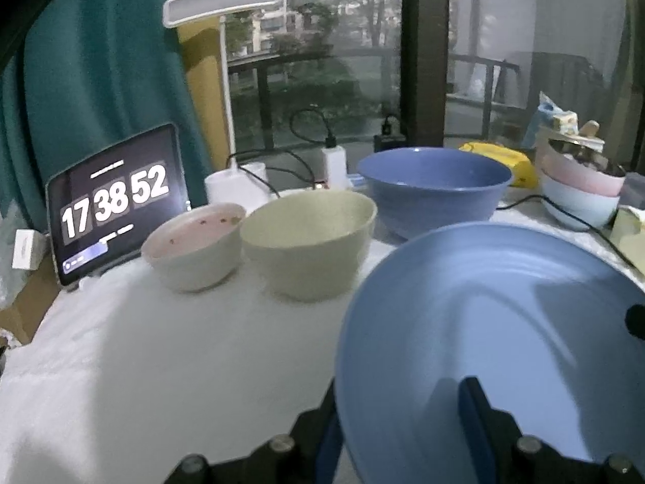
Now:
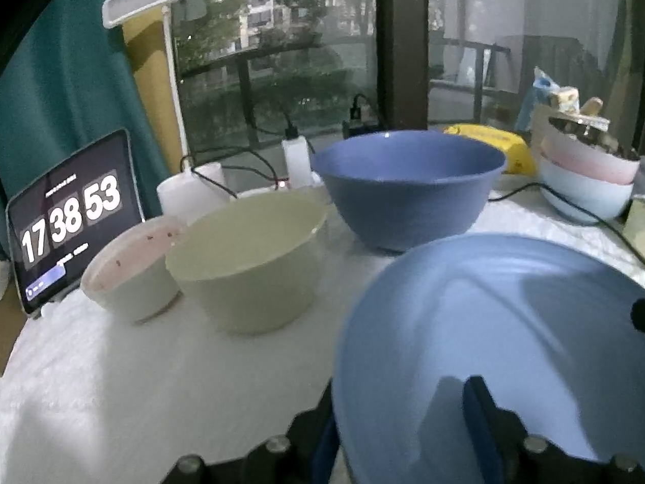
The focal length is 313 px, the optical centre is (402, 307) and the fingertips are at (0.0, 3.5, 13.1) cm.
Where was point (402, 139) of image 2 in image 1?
[428, 154]
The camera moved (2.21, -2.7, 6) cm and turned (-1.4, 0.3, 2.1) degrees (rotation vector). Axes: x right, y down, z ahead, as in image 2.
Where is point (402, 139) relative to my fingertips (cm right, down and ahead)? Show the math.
Same point in image 1: (428, 154)
Lens distortion: too large to triangulate
Depth ≈ 29.3 cm
Right of the camera ≈ 0.0 cm
Down from the camera ≈ -17.6 cm
Offset = (right, down, depth) - fingertips = (0.0, -17.6, 29.3) - (0.0, 3.5, 13.1) = (0.0, -21.1, 16.2) cm
Between the fingers? no
